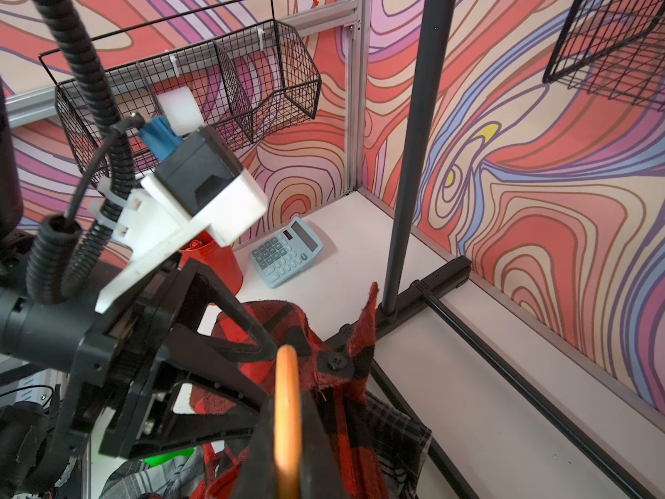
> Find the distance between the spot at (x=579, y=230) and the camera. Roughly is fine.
I'd estimate 18 in.
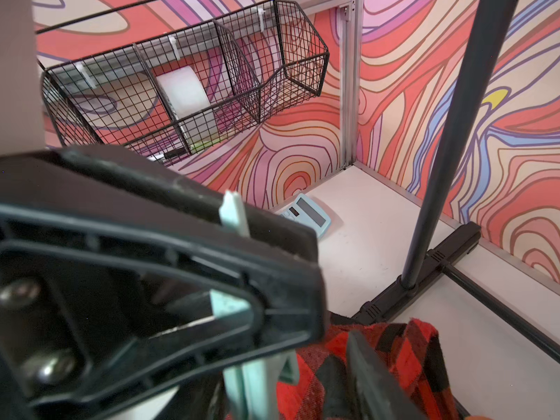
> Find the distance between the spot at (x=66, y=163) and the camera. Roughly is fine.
I'd estimate 3 in.
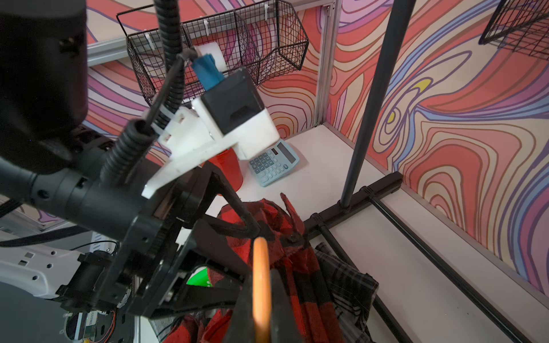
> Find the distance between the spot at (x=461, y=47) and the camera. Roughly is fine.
I'd estimate 15 in.
